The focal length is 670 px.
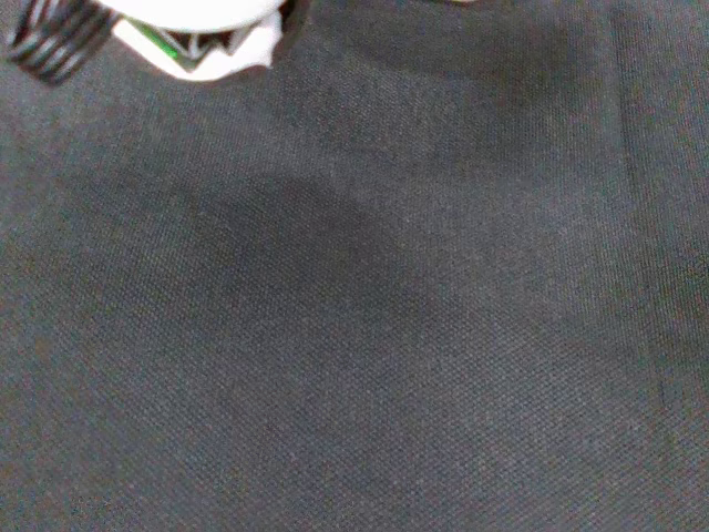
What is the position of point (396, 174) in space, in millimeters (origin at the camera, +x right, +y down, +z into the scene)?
(8, -19, 142)

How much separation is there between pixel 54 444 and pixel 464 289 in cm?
7.6

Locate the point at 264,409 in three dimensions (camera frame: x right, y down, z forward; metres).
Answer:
(-0.016, 0.024, 0.116)

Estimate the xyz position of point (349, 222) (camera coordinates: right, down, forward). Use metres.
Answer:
(-0.002, -0.009, 0.135)

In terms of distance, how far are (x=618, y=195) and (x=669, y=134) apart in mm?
23

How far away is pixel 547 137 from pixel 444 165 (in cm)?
2.5

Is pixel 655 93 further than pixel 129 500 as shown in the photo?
Yes

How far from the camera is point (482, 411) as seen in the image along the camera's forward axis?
11.9 centimetres

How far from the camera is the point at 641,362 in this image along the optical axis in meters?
0.126

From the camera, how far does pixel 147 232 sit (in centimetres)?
13.0

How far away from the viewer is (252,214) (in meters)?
0.134

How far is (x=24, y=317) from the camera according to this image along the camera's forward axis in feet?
0.392

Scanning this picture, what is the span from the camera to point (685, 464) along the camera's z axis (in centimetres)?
11.8

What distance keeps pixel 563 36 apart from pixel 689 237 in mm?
59

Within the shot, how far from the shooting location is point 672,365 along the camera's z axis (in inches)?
4.99

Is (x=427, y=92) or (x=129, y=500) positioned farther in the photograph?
(x=427, y=92)

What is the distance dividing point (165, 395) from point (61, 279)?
0.030 metres

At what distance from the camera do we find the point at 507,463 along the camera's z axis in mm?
115

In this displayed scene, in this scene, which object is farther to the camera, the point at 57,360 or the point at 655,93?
the point at 655,93

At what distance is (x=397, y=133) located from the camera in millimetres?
147
